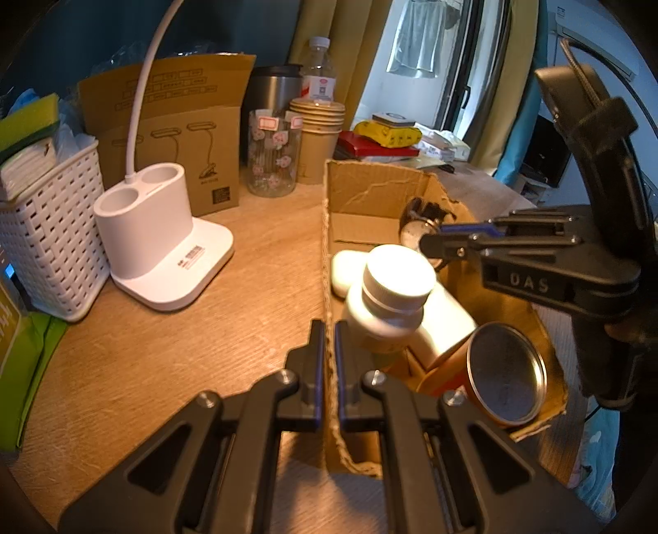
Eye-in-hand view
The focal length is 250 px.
What's the camera depth reading for the tin @ (506, 374)?
[A] 8.8 cm
[B] 3.8 cm
[C] 5.8 cm
=> [A] 8.8 cm
What is the direct line distance between point (150, 326) and the tin @ (506, 374)?
[A] 101.3 cm
[B] 22.1 cm
[C] 36.7 cm
[D] 61.0 cm
=> [B] 22.1 cm
Is point (413, 145) nearer the camera than point (211, 67) is?
[A] No
[B] Yes
=> [A] No
point (364, 224) or point (408, 357) nearer to camera
[A] point (364, 224)
[B] point (408, 357)
=> [B] point (408, 357)
